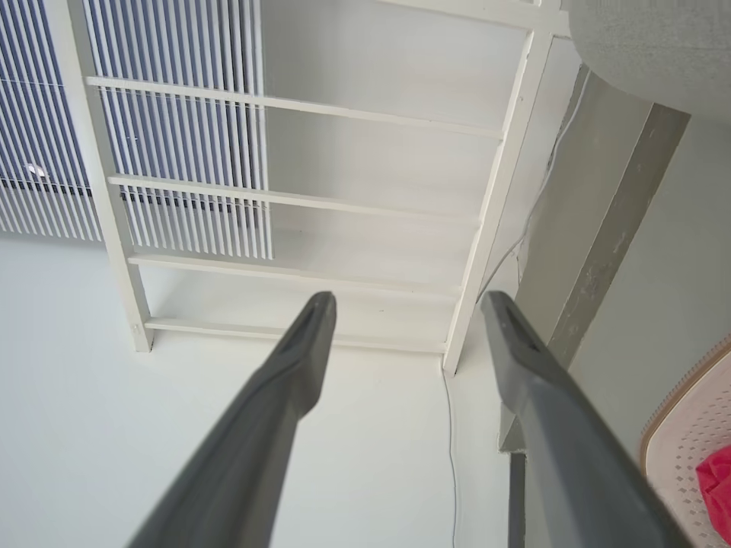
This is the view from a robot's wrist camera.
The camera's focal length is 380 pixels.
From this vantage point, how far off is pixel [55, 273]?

~113.8 cm

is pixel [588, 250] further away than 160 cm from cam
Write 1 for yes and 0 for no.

0

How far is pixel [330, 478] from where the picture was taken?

~98.3 cm

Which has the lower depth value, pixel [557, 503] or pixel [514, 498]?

pixel [557, 503]

